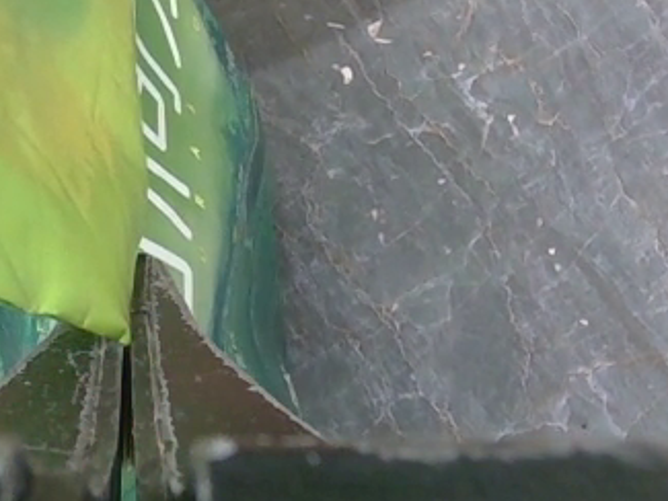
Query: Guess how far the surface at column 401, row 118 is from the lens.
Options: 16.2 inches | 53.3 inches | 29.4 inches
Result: 16.2 inches
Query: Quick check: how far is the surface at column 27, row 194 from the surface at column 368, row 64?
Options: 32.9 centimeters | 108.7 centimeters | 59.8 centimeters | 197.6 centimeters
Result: 32.9 centimeters
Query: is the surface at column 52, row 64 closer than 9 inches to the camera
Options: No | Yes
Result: Yes
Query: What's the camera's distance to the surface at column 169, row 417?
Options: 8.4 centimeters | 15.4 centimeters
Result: 8.4 centimeters
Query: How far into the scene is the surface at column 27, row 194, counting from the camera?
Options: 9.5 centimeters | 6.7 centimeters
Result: 9.5 centimeters
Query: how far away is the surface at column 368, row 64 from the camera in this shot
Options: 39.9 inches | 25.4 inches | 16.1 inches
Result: 16.1 inches
